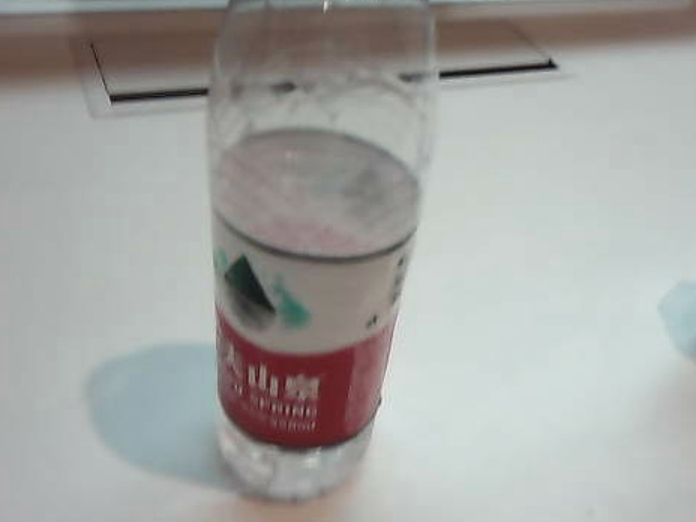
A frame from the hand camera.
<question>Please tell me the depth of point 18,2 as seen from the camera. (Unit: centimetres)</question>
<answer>55.8 cm</answer>
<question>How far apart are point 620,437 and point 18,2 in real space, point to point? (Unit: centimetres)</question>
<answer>53.4 cm</answer>
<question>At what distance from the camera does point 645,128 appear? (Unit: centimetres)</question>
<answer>54.5 cm</answer>
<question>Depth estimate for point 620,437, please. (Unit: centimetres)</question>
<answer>31.3 cm</answer>
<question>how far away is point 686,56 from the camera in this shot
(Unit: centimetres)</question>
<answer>66.8 cm</answer>
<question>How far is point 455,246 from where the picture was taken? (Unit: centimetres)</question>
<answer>40.8 cm</answer>
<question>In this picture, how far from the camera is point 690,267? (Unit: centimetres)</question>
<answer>41.6 cm</answer>
